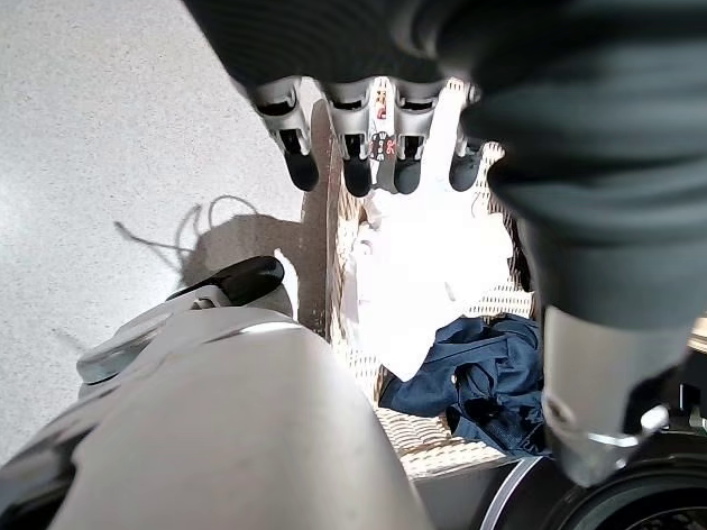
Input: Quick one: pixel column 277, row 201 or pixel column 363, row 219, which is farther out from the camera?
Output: I think pixel column 277, row 201.
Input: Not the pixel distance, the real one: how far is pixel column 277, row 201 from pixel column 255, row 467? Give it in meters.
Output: It's about 0.619 m.
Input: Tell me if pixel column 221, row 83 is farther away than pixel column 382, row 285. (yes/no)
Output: Yes.
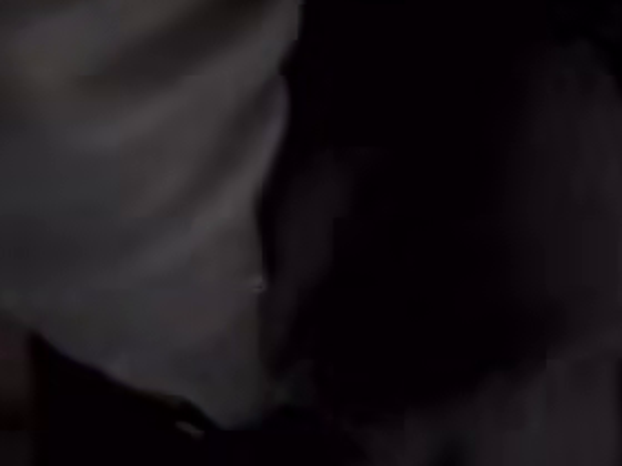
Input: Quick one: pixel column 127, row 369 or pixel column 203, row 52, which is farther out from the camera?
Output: I think pixel column 127, row 369.
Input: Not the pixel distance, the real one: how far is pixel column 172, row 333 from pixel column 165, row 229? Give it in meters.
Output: It's about 0.016 m.
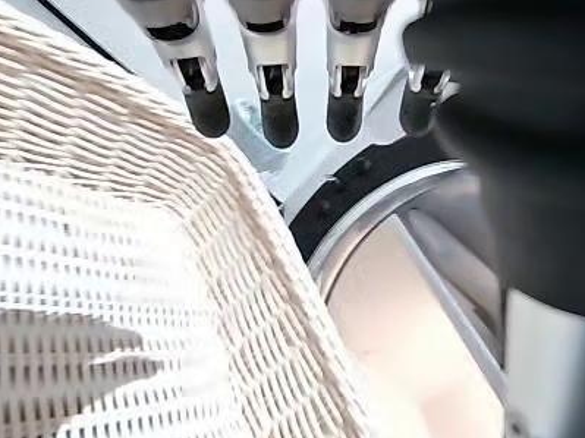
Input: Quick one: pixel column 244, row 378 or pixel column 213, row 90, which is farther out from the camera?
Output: I think pixel column 244, row 378.
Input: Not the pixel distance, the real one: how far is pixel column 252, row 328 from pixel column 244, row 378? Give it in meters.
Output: It's about 0.033 m.
